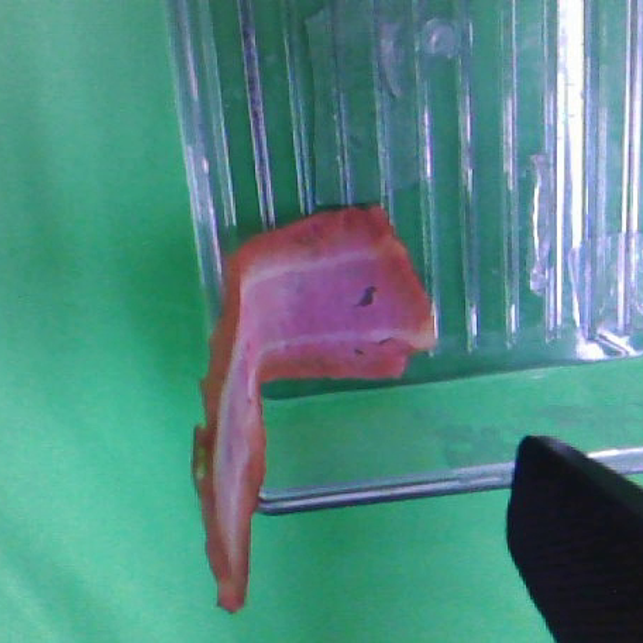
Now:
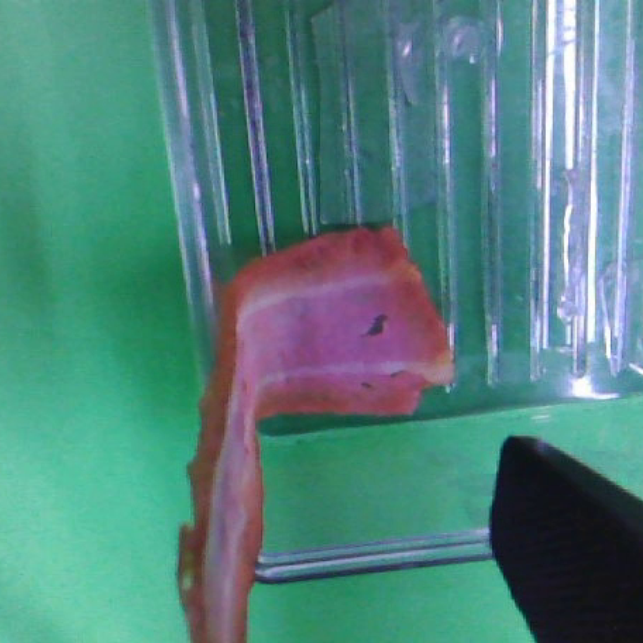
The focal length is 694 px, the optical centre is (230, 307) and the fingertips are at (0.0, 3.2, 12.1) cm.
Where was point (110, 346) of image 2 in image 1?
[127, 316]
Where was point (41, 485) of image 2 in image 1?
[64, 446]
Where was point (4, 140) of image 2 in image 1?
[34, 129]
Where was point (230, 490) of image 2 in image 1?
[235, 424]
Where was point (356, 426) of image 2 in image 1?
[348, 388]
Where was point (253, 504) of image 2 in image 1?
[256, 446]
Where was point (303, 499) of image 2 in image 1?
[302, 454]
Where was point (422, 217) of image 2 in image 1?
[406, 198]
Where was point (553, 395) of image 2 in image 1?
[527, 360]
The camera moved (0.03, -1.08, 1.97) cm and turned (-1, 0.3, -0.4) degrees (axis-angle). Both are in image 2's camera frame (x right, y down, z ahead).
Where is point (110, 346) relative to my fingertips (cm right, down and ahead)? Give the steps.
In image 1: (127, 316)
Lens distortion: small
Without the rotation = (127, 316) rotated by (1, -0.3, 0.4) degrees = (123, 303)
Shift in y = 303 - 346 = -43 px
Pixels from centre = 303 - 307 = -4 px
Depth = (focal length * move down - pixels from centre * move ahead) / shift = (694 * (-1.08) - (-4) * 1.97) / (-43) = (-749.52 - (-7.88)) / (-43) = -741.64 / (-43) = 17.2 cm
Right of the camera = (x - centre x) * depth / focal length = (110 - 230) * 17.2 / 694 = -3.0 cm
Down from the camera = (y - centre y) * depth / focal length = (346 - 307) * 17.2 / 694 = 1.0 cm
From the fingertips = (right, down, depth) - fingertips = (-3.0, 1.0, 17.2) - (0.0, 3.2, 12.1) = (-3.0, -2.2, 5.1) cm
Between the fingers? no
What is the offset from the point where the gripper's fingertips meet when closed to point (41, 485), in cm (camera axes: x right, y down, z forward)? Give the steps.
In image 1: (64, 446)
Lens distortion: small
Without the rotation = (64, 446) rotated by (1, -0.3, 0.4) degrees = (60, 432)
Shift in y = 432 - 485 = -53 px
Pixels from centre = 432 - 307 = 125 px
Depth = (focal length * move down - pixels from centre * move ahead) / shift = (694 * (-1.08) - 125 * 1.97) / (-53) = (-749.52 - 246.25) / (-53) = -995.77 / (-53) = 18.8 cm
Right of the camera = (x - centre x) * depth / focal length = (41 - 230) * 18.8 / 694 = -5.1 cm
Down from the camera = (y - centre y) * depth / focal length = (485 - 307) * 18.8 / 694 = 4.8 cm
From the fingertips = (right, down, depth) - fingertips = (-5.1, 4.8, 18.8) - (0.0, 3.2, 12.1) = (-5.1, 1.6, 6.7) cm
Between the fingers? no
